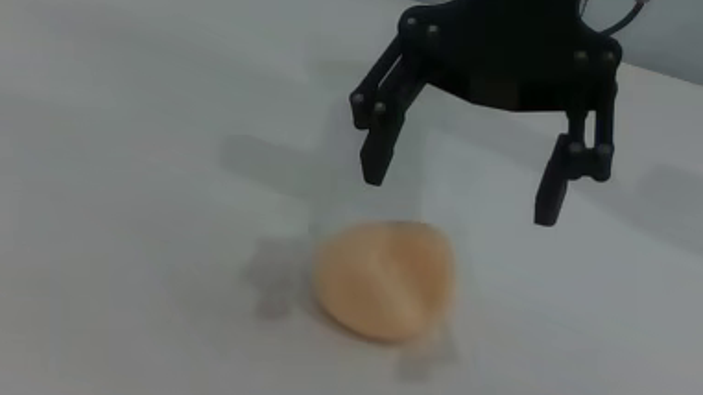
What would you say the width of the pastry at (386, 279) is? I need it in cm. 6.5
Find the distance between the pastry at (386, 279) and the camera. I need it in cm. 49.2
